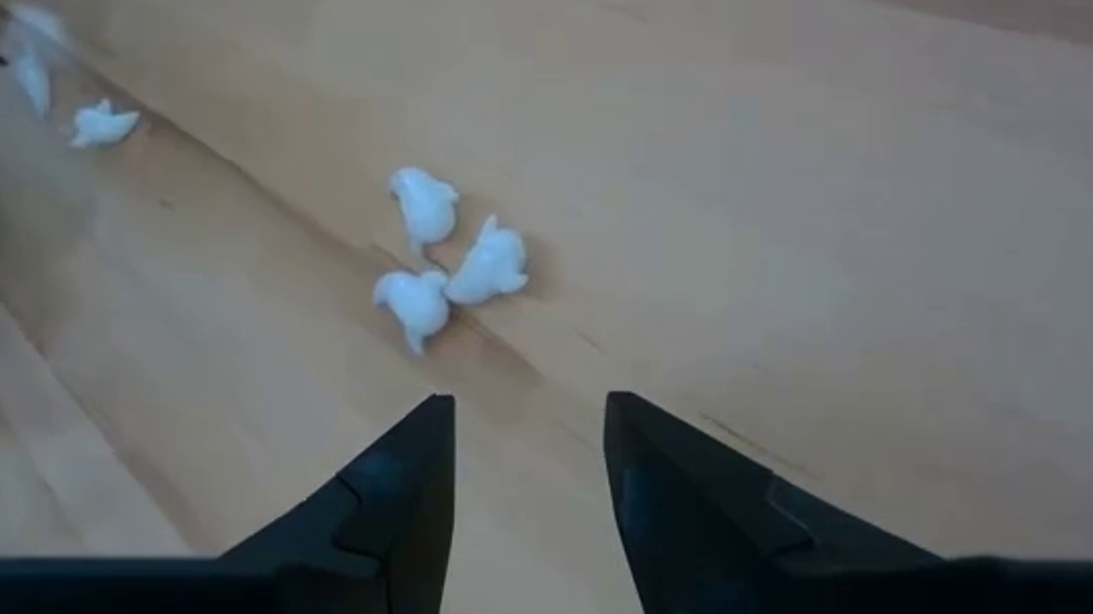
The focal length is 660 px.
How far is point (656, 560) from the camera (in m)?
0.085
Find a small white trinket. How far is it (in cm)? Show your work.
Pixel: (408, 290)
Edge pixels: (397, 272), (442, 330)
Span in the image = sqrt((442 - 397)^2 + (330 - 272)^2) = 73 px
True span ≈ 2.2 cm
Depth = focal length * true span / span in the image = 660 * 2.2 / 73 = 19.9 cm
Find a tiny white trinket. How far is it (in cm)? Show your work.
Pixel: (424, 195)
Edge pixels: (415, 168), (440, 241)
Span in the image = sqrt((440 - 415)^2 + (241 - 168)^2) = 77 px
True span ≈ 2.3 cm
Depth = focal length * true span / span in the image = 660 * 2.3 / 77 = 19.7 cm
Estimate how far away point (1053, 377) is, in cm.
11.9
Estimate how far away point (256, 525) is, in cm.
23.1
